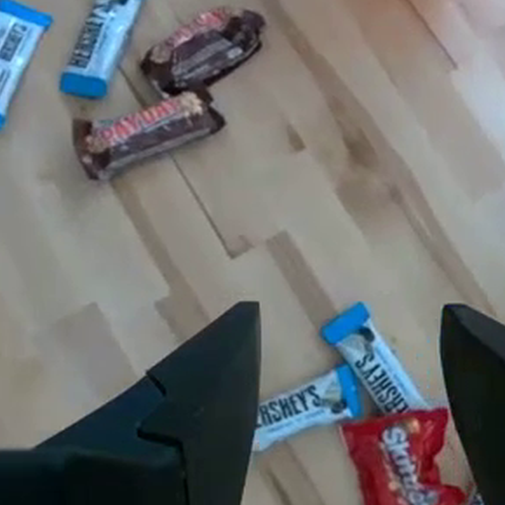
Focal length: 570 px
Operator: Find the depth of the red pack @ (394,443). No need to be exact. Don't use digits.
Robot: three hundred fifty-five millimetres
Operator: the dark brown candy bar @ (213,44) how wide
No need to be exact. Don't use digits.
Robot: forty-three millimetres
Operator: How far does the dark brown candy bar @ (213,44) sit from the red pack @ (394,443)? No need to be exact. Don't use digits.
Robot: two hundred ninety-one millimetres
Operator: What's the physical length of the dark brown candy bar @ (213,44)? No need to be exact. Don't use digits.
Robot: eighty-nine millimetres
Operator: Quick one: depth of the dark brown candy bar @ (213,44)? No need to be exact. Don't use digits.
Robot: three hundred ninety-one millimetres
